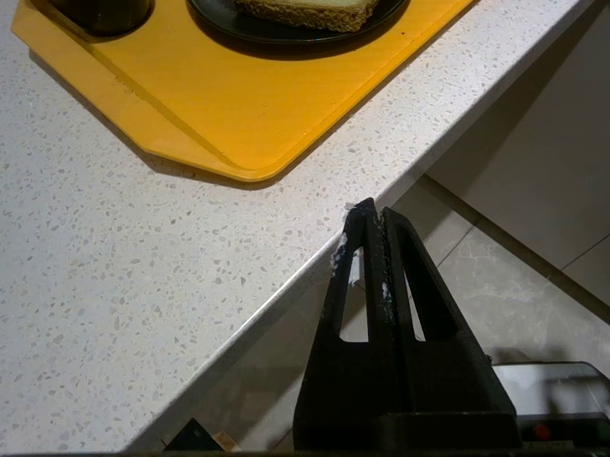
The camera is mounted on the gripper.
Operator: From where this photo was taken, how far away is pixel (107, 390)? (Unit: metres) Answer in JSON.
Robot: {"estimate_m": 0.237}
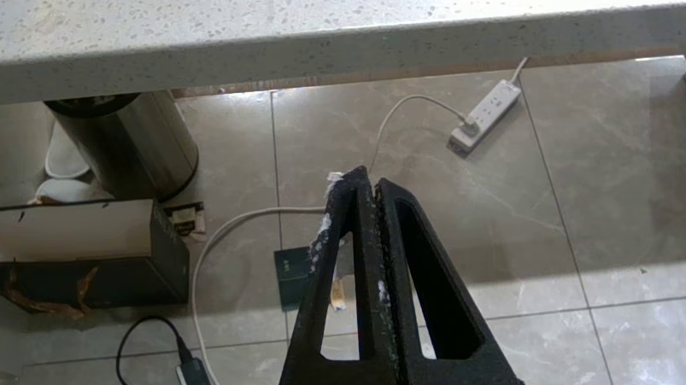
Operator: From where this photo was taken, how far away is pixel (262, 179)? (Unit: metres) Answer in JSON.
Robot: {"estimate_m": 1.241}
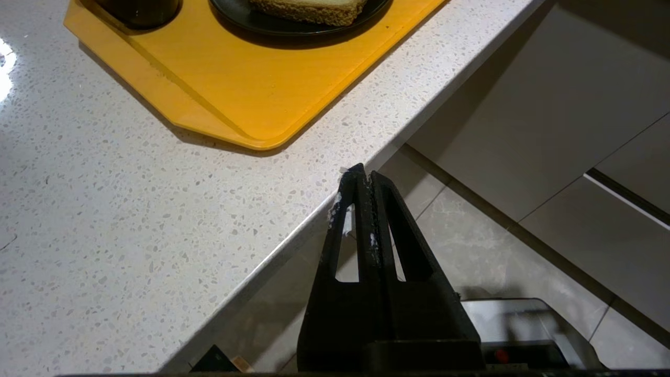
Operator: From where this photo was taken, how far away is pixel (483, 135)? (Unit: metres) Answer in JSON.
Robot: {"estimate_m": 0.870}
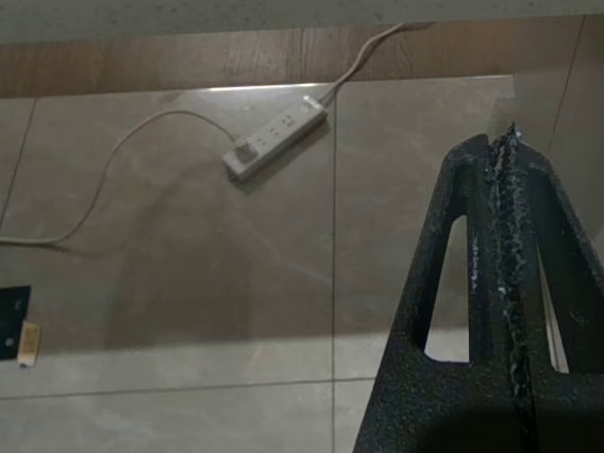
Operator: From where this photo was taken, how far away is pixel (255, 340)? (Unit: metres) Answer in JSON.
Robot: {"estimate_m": 1.167}
